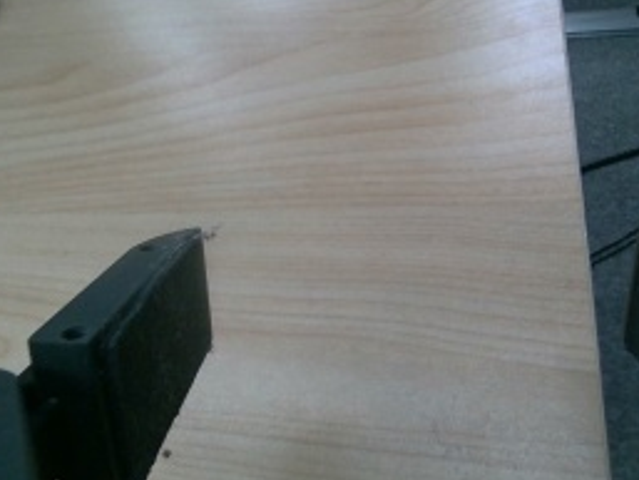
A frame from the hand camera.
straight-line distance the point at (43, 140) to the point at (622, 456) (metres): 0.748
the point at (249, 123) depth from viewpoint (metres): 0.193
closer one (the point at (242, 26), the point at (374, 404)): point at (374, 404)
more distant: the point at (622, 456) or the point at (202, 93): point at (622, 456)
